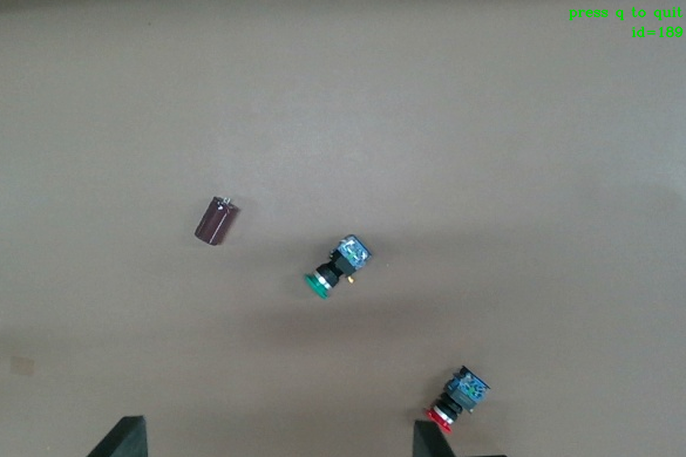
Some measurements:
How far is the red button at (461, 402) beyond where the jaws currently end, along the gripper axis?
14.4 inches
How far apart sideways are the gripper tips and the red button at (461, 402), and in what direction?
Right: 7.6 inches
